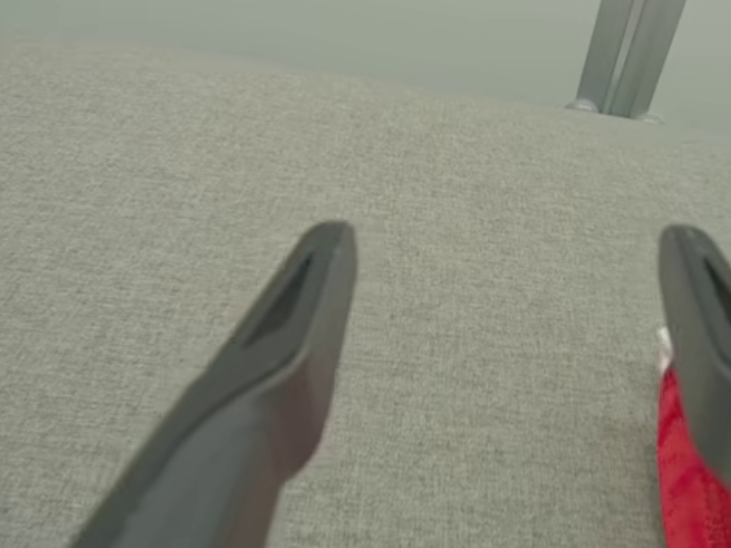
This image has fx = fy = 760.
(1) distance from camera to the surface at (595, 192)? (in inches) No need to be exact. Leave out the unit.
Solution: 14
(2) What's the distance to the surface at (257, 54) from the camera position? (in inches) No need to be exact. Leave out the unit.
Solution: 30
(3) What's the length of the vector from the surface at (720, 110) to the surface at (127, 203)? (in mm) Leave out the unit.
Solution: 630
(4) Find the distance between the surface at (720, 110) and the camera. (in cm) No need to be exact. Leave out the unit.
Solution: 72
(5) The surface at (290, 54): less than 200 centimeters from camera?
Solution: Yes.
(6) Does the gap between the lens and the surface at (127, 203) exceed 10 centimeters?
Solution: Yes.
